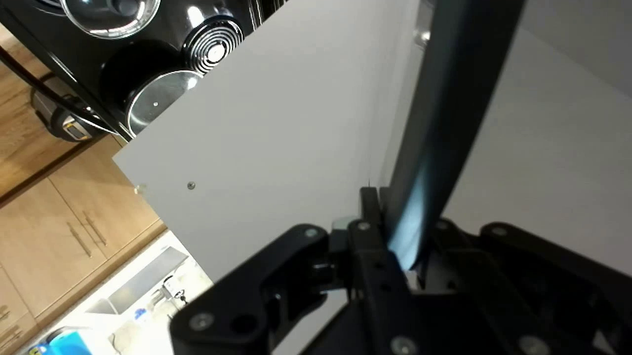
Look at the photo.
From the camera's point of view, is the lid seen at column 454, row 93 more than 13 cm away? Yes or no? no
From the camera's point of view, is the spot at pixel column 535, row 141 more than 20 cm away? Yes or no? yes
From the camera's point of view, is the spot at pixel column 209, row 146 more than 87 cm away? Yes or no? no
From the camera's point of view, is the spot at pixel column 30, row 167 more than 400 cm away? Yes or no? no
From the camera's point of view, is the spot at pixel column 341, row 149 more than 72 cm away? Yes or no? no
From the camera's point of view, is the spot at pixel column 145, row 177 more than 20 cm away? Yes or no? yes
